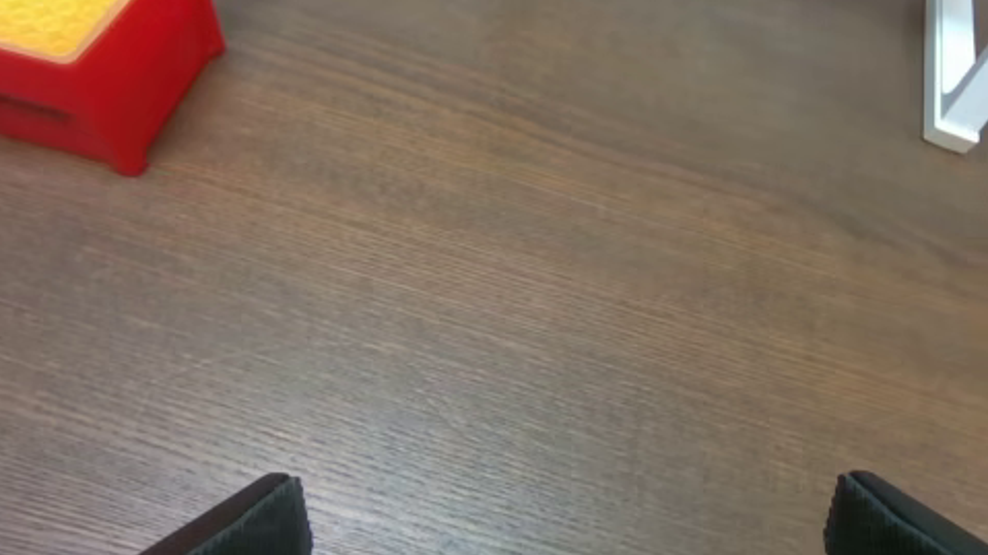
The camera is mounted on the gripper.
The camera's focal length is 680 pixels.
find the forward offset of the tip box at (36, 3) from the fingertips along the tool axis
A) 17.8 cm
B) 12.4 cm
Answer: A) 17.8 cm
lateral offset of the tip box at (36, 3) from the gripper fingers?
A) 18.9 cm left
B) 18.9 cm right
Answer: A) 18.9 cm left
